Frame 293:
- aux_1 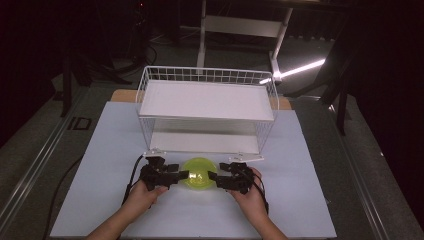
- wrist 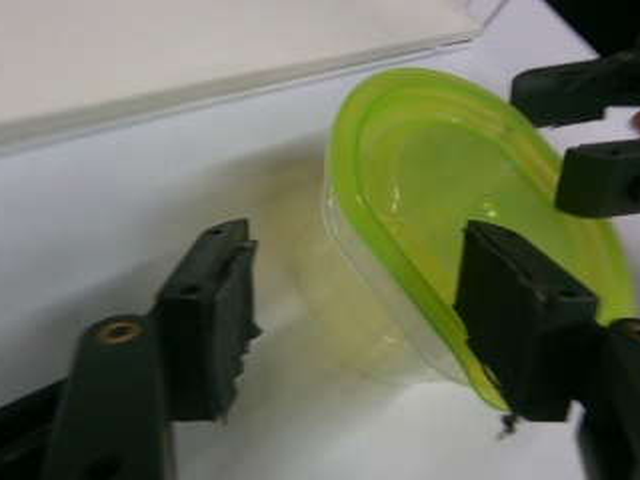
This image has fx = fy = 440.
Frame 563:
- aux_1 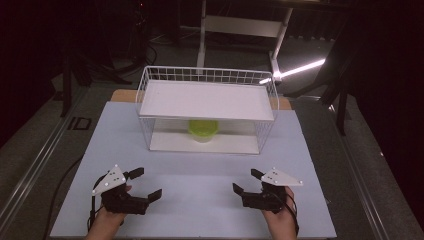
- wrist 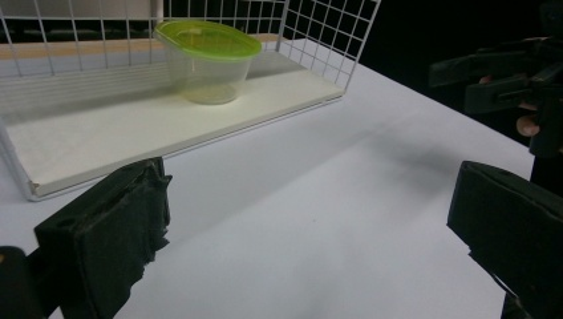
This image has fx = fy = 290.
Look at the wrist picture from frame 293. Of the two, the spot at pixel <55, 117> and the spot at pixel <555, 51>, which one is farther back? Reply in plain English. From the camera's viewpoint, the farther of the spot at pixel <55, 117> and the spot at pixel <555, 51> is the spot at pixel <555, 51>.
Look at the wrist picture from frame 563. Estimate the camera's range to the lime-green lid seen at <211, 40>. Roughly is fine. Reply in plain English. Looking through the camera, the lime-green lid seen at <211, 40> is about 0.34 metres away.
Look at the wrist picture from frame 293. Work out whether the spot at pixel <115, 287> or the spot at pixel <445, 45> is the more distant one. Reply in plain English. Comparing the spot at pixel <445, 45> and the spot at pixel <115, 287>, the more distant object is the spot at pixel <445, 45>.
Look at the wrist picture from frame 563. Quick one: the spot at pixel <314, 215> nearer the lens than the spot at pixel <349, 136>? Yes.
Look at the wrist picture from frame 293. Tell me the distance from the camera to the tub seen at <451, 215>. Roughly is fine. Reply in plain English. The camera is separated from the tub seen at <451, 215> by 0.13 metres.
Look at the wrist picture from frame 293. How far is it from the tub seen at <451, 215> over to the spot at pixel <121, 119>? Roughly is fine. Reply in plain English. A straight line from the tub seen at <451, 215> to the spot at pixel <121, 119> would be 0.12 metres long.
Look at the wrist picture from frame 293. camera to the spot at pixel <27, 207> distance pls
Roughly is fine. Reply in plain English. The z-distance from the camera to the spot at pixel <27, 207> is 0.13 metres.
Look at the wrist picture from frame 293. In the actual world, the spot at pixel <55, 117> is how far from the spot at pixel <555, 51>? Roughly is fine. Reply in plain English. Between the spot at pixel <55, 117> and the spot at pixel <555, 51>, the distance is 0.40 metres.
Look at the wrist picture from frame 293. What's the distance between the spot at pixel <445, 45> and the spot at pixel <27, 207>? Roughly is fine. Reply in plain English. Straight-line distance, the spot at pixel <445, 45> to the spot at pixel <27, 207>: 0.27 metres.
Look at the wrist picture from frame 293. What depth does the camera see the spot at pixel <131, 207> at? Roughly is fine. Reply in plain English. The camera is separated from the spot at pixel <131, 207> by 0.14 metres.
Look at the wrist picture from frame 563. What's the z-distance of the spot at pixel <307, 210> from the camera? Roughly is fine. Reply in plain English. The distance between the lens and the spot at pixel <307, 210> is 0.25 metres.
